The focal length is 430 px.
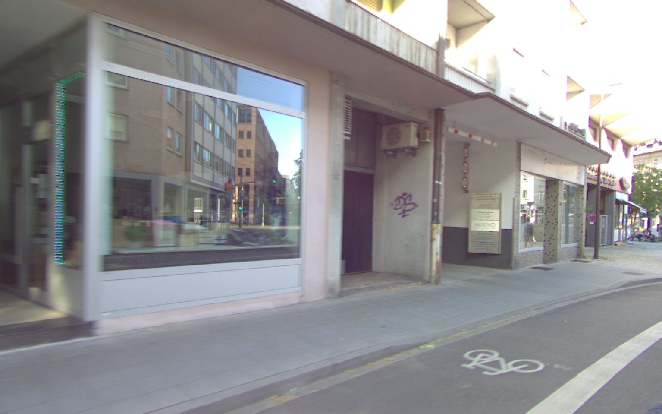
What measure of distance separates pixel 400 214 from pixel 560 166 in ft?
29.0

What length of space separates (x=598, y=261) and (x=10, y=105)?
18648mm

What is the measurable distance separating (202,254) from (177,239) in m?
0.60

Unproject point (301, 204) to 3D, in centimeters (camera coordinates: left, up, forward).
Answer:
(48, 4, 680)

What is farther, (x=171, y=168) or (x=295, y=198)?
(x=171, y=168)

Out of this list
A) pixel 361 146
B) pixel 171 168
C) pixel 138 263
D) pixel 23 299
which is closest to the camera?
pixel 138 263

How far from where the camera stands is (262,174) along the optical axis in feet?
26.2

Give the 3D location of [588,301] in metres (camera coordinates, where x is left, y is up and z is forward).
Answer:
(-5.17, -1.84, 9.10)

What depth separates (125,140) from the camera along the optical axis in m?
9.71

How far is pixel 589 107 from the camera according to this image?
23.1m

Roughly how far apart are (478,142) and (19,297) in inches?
505

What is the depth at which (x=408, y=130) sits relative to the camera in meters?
9.67

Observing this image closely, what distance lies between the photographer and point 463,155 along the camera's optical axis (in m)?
14.5

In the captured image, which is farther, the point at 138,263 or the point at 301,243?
the point at 301,243

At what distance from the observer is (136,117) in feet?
32.5

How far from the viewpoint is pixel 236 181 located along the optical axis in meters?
8.15

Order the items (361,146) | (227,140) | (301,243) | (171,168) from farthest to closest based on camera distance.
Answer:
(361,146)
(227,140)
(171,168)
(301,243)

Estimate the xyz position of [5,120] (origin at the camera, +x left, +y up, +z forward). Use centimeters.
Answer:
(505, 130, 627)

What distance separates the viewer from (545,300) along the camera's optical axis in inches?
346

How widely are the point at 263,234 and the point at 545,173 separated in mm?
12172

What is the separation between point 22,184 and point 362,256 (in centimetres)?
693

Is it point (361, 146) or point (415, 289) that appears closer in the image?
point (415, 289)

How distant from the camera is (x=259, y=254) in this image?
20.6 ft
